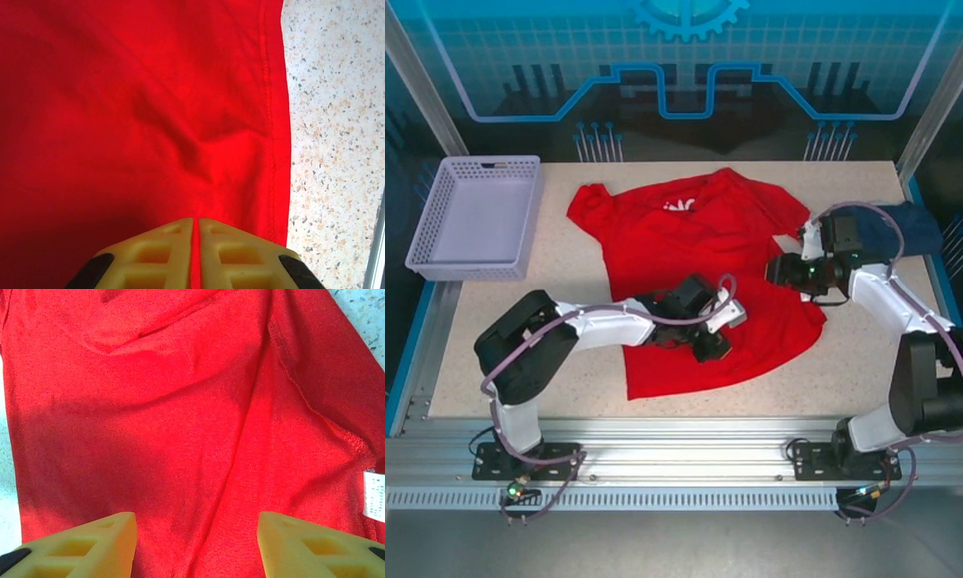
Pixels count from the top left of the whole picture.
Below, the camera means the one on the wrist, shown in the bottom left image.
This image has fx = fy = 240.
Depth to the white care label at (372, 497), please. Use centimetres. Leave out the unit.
14.0

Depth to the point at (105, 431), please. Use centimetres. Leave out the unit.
26.3

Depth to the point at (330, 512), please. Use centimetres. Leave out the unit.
15.4

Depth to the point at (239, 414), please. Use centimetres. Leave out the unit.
18.7

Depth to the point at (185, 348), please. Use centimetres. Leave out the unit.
21.0

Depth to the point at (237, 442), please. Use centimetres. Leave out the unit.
18.8

